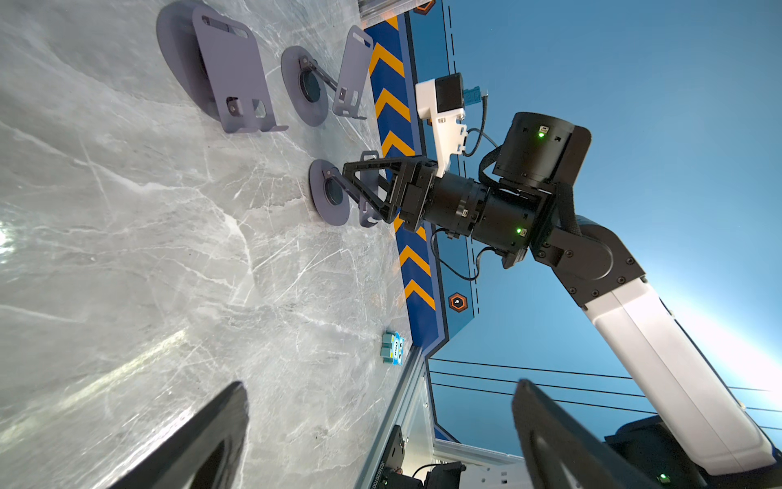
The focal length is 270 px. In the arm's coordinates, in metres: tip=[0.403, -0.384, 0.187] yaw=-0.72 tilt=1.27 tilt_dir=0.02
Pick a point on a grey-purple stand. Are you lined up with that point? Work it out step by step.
Grey-purple stand: at (207, 45)
Where the gripper would land, going straight down: (119, 362)
Gap right in the picture ~ 0.006 m
Gap up in the picture ~ 0.204 m
Picture right, in the arm's axes = (cos(yaw), sin(yaw)) = (cos(-0.72), sin(-0.72)) = (0.752, -0.659)
Picture up, in the arm's axes = (-sin(yaw), cos(yaw)) = (0.659, 0.752)
Move = gap right * picture right + gap up * picture up = 0.006 * (0.752, -0.659) + 0.204 * (0.659, 0.752) = (0.139, 0.149) m
New position = tip + move = (0.403, -0.384) + (0.139, 0.149) = (0.542, -0.235) m
Length of the move = sqrt(0.139**2 + 0.149**2) = 0.204 m
Lined up (within 0.02 m)? 0.204 >= 0.02, so no
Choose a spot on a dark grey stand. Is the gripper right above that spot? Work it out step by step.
Dark grey stand: at (330, 186)
Where the gripper would land, going straight down: (119, 362)
Gap right in the picture ~ 0.190 m
Gap up in the picture ~ 0.177 m
Picture right, in the arm's axes = (cos(yaw), sin(yaw)) = (cos(-0.72), sin(-0.72)) = (0.752, -0.659)
Picture up, in the arm's axes = (-sin(yaw), cos(yaw)) = (0.659, 0.752)
Move = gap right * picture right + gap up * picture up = 0.190 * (0.752, -0.659) + 0.177 * (0.659, 0.752) = (0.260, 0.008) m
New position = tip + move = (0.403, -0.384) + (0.260, 0.008) = (0.663, -0.376) m
Length of the move = sqrt(0.260**2 + 0.008**2) = 0.260 m
Lined up (within 0.02 m)? 0.260 >= 0.02, so no
